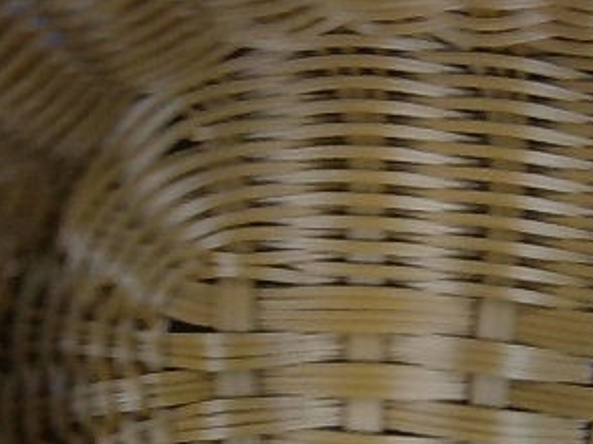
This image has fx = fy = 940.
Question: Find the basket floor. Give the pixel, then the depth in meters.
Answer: (372, 239), 0.226 m

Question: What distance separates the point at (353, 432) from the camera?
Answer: Its depth is about 0.225 m.

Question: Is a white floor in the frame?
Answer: no

